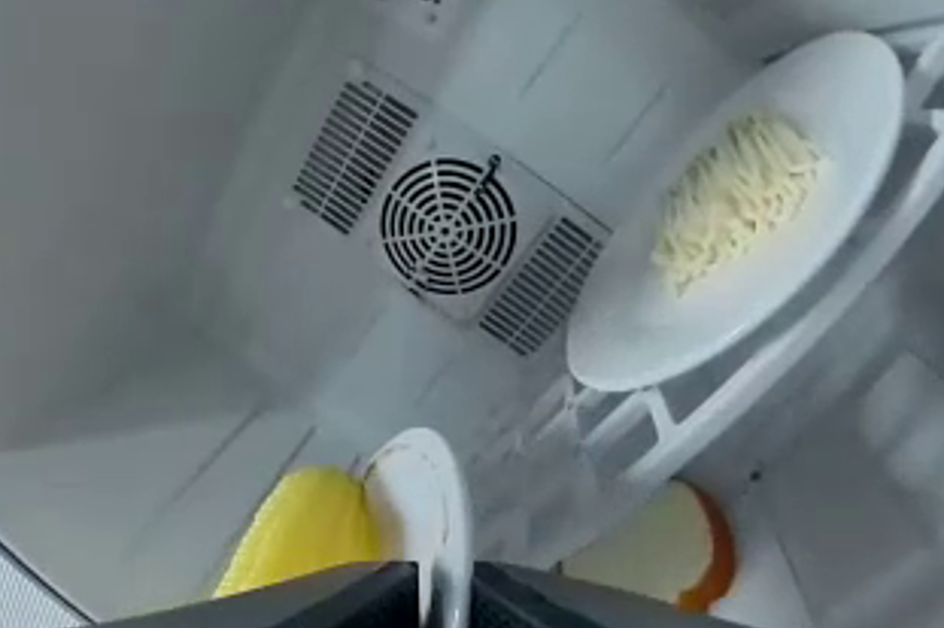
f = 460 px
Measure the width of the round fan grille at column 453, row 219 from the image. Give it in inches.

3.1 in.

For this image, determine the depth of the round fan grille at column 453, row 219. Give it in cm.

24.8 cm.

